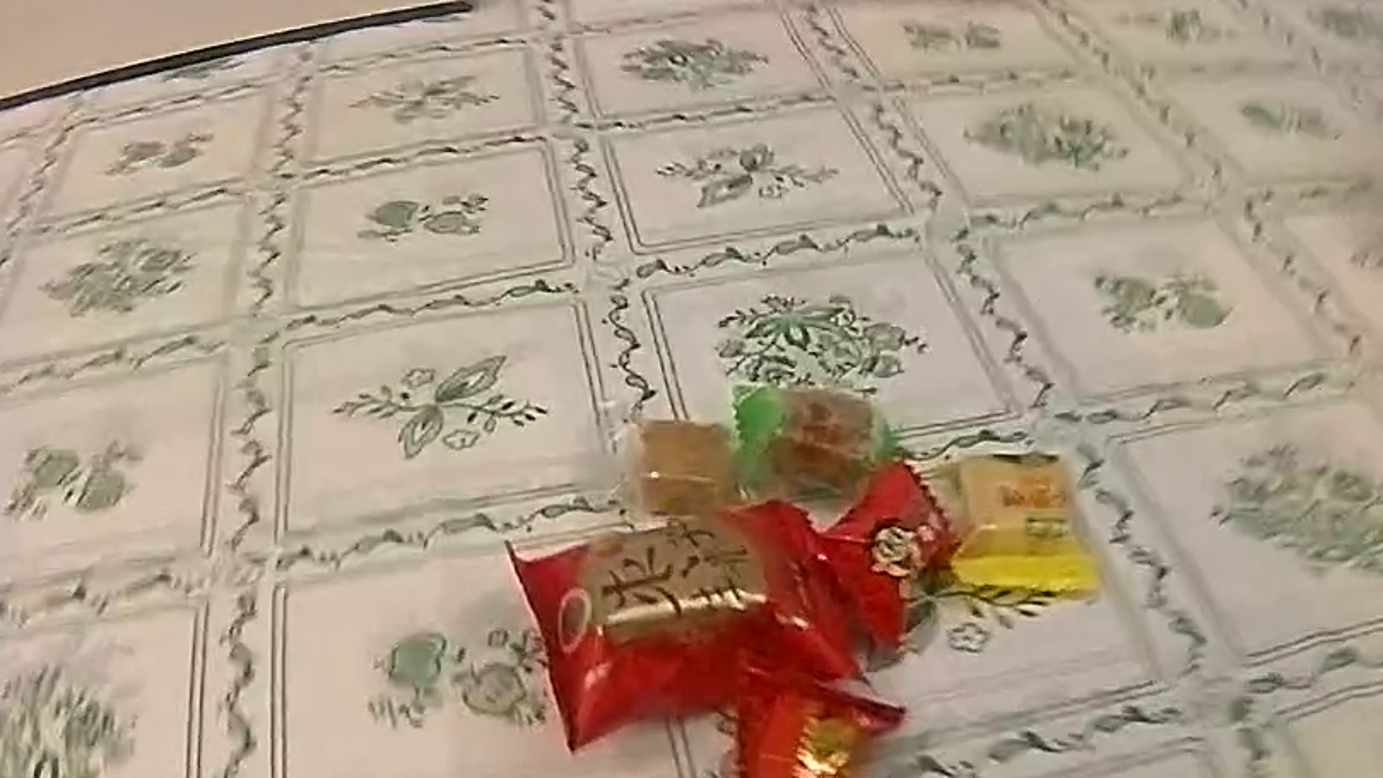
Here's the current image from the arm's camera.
(1) In a left-right mirrored copy of the photo, which side of the large red foil packet at pixel 652,624 is the yellow packet at pixel 1019,527 on, left or right?
Solution: left
(2) In Hebrew reading order, which of the yellow packet at pixel 1019,527 or the large red foil packet at pixel 652,624 would be read first?
Solution: the yellow packet
